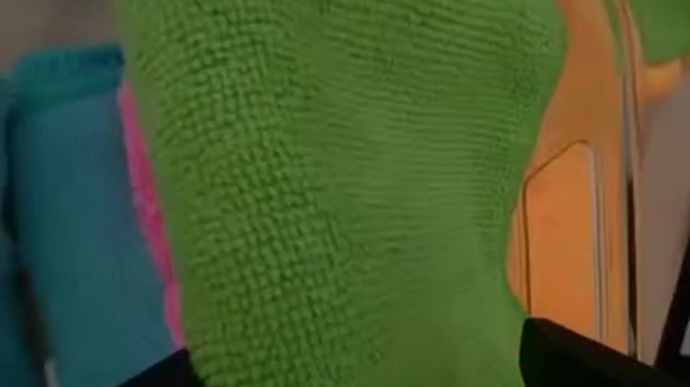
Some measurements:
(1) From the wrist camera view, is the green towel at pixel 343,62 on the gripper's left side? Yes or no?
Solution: yes
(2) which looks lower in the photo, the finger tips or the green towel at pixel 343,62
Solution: the finger tips
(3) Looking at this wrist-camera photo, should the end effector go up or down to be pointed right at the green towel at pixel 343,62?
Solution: up
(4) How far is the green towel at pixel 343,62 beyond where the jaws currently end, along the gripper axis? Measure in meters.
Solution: 0.01
